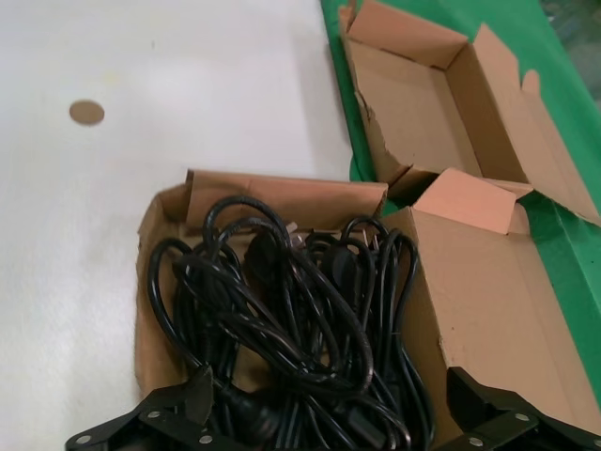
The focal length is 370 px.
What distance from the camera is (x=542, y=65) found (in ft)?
2.28

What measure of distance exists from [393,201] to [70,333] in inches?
12.03

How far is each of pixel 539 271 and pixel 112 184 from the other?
46.8 centimetres

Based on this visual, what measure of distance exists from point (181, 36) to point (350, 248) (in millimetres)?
285

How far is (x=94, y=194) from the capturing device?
0.28 m

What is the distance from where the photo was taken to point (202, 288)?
9.63 inches

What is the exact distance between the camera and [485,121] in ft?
1.56

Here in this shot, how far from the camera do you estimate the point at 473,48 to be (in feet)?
1.65

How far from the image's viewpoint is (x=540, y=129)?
58.6 centimetres

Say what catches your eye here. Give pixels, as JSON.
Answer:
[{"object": "cords", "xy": [300, 329]}]

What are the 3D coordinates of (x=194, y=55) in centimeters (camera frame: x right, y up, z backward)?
(-11.2, 17.9, -38.0)

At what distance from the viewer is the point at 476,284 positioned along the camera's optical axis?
14.37 inches

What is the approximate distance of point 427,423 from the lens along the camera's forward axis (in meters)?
0.27

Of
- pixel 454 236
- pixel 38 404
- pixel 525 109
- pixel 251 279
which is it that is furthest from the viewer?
pixel 525 109

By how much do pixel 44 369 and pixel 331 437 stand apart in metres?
0.19

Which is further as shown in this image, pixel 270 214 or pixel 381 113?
pixel 381 113

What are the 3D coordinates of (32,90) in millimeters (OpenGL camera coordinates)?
(-222, 113, -299)

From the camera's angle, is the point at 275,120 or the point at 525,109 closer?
the point at 275,120
